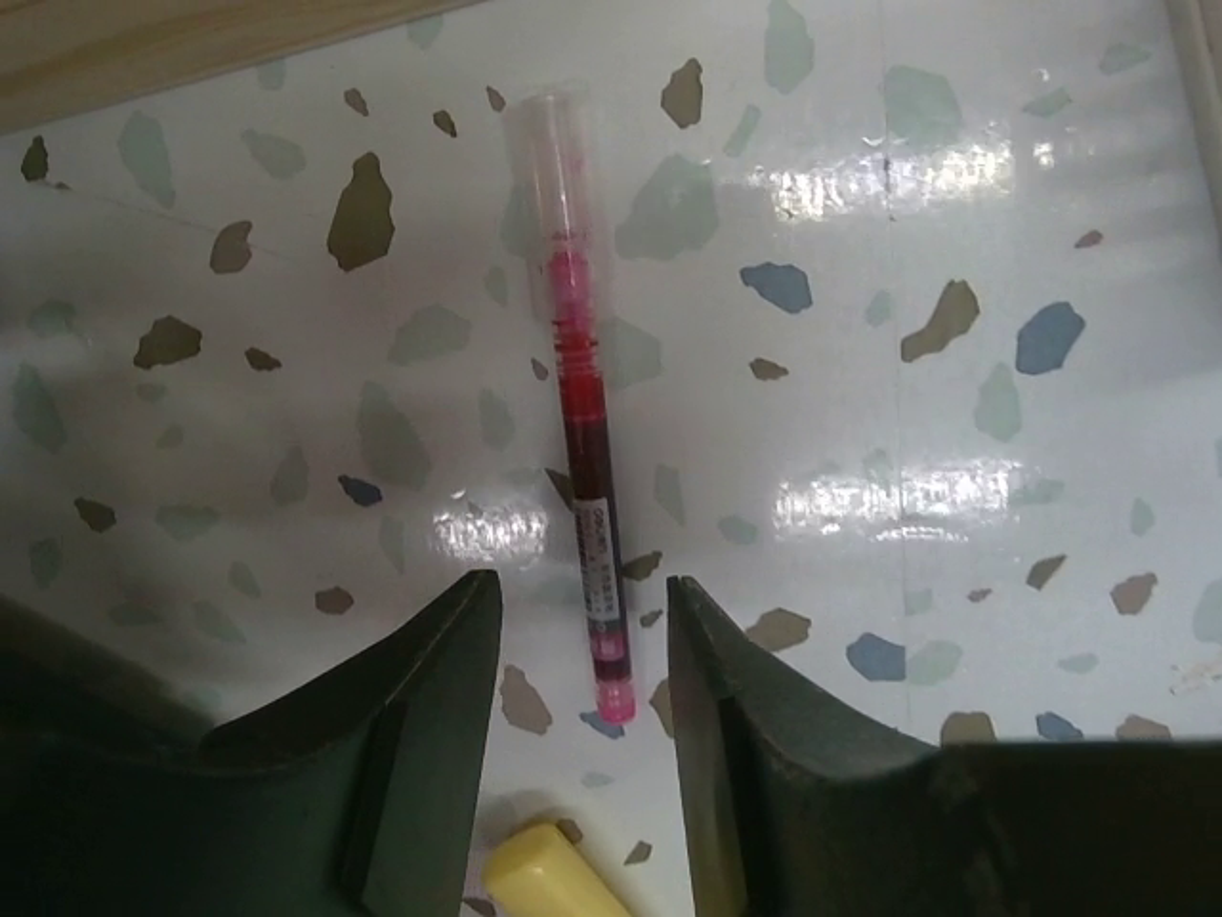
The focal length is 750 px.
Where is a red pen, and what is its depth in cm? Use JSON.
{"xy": [554, 113], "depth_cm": 15.2}
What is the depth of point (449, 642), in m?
0.102
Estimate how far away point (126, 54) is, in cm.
15.3
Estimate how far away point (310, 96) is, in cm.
15.6
